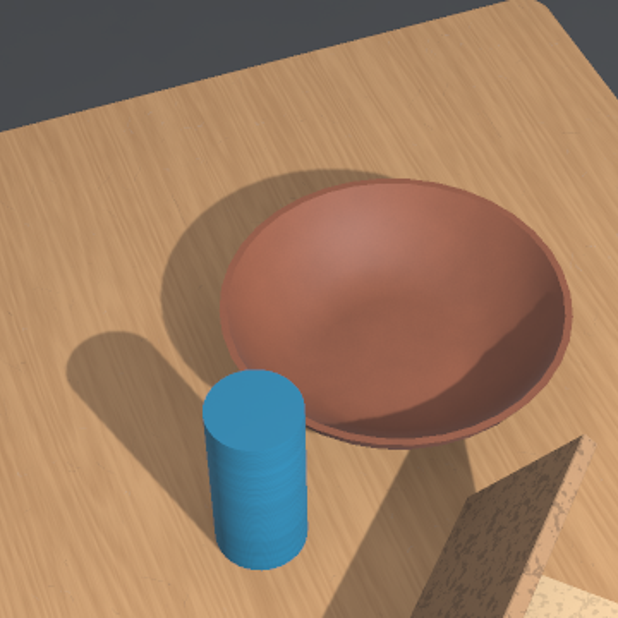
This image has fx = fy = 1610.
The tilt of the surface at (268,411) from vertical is 90°.
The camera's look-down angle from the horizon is 49°.
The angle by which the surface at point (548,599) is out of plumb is 90°.
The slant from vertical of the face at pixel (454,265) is 51°.
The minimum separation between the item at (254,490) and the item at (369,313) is 1.1 centimetres.
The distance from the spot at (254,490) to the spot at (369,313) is 13.9 centimetres.
